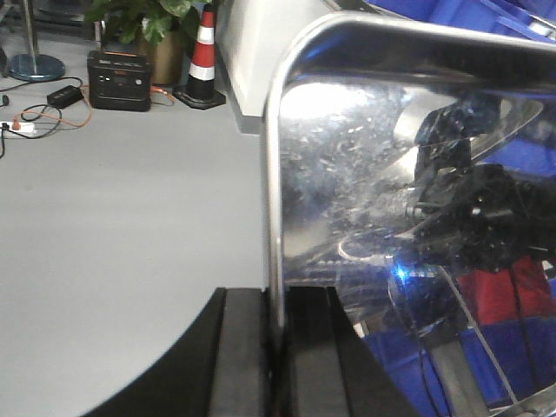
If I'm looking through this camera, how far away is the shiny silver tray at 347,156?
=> approximately 17.6 cm
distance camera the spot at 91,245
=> approximately 148.9 cm
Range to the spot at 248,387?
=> approximately 8.7 cm
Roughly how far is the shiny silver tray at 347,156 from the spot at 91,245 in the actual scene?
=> approximately 147.6 cm
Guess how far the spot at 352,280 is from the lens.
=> approximately 19.2 cm
